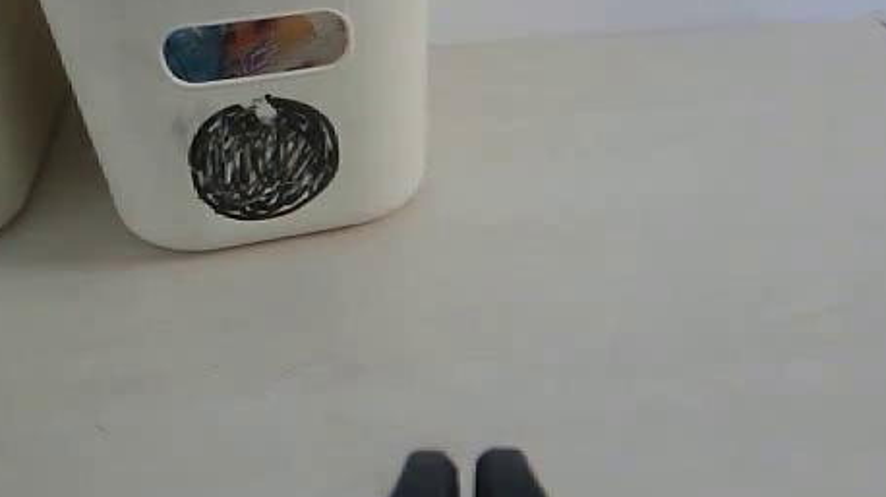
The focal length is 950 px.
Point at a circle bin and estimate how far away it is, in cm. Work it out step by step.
Location: (165, 132)
Opposite edges: (57, 43), (426, 43)
Size in the image = 426 - 57 = 369 px
Real size ≈ 15.8 cm
Depth = focal length * real size / size in the image = 950 * 15.8 / 369 = 40.7 cm
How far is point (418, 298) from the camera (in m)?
0.437
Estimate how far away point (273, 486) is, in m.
0.350
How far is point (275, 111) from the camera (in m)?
0.424
